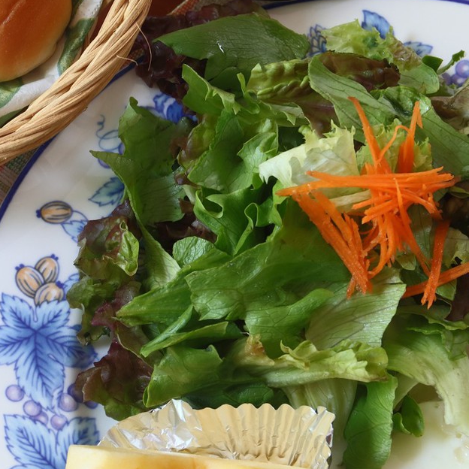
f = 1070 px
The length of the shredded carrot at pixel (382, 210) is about 0.067 m.
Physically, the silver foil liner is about 0.065 m in length.
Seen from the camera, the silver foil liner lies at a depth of 0.330 m.
